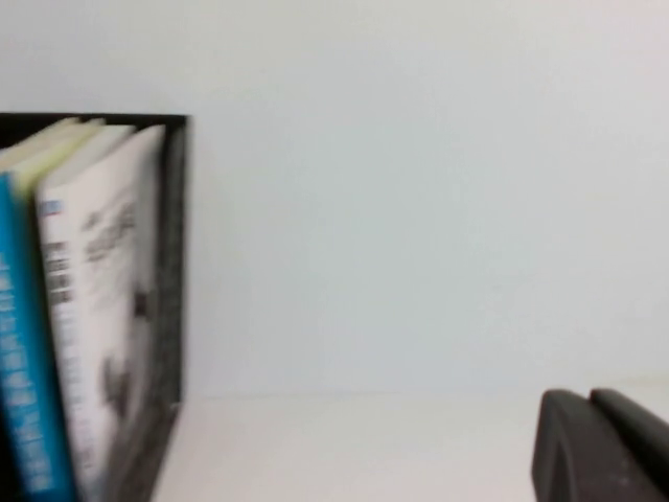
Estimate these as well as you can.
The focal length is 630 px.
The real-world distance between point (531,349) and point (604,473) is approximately 53.4 centimeters.
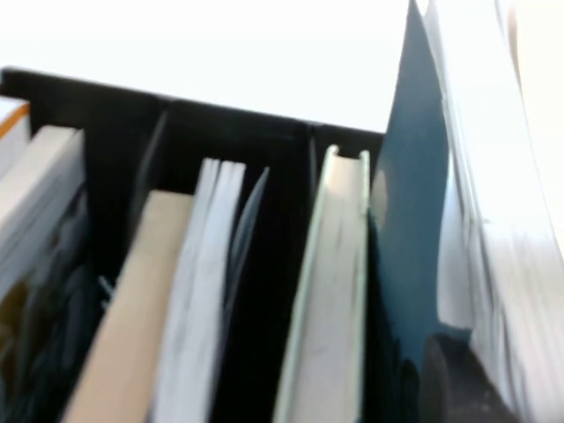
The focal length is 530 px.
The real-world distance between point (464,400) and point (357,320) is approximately 9.2 centimeters.
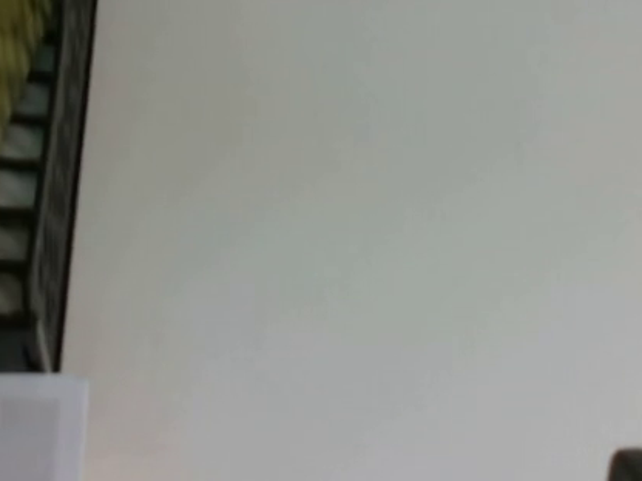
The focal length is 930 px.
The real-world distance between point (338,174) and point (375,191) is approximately 1.9 centimeters.
